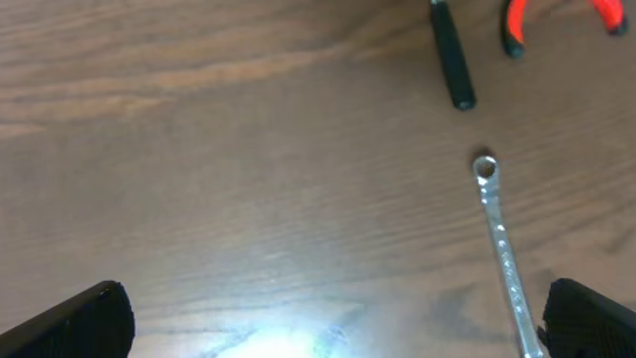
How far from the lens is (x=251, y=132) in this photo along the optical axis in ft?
1.100

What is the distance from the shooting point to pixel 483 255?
316mm

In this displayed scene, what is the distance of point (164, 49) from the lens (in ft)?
1.130

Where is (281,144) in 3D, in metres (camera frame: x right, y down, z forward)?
(-0.027, -0.026, 0.333)

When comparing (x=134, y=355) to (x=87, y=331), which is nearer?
(x=87, y=331)

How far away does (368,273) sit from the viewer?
1.060 feet

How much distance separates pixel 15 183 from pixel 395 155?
0.972ft

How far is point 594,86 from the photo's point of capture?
0.314 metres

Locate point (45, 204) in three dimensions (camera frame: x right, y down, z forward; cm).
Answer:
(-21.1, 1.9, 34.6)

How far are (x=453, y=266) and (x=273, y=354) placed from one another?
0.145m

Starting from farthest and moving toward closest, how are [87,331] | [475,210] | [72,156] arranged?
[72,156] → [475,210] → [87,331]

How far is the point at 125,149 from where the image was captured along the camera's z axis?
1.125 ft

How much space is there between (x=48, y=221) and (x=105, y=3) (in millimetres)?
178

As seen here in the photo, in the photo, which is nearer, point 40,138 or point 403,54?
point 403,54

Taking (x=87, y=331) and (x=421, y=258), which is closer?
(x=87, y=331)

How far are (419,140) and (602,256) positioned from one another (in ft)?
0.503

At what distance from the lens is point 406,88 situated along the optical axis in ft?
1.072

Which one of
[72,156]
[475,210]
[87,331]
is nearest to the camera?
[87,331]

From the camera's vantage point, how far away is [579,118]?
1.032 ft

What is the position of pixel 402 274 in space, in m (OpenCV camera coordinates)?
(0.061, 0.069, 0.321)

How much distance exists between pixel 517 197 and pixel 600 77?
0.109m

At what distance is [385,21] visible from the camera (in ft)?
1.084

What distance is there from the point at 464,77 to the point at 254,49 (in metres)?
0.160
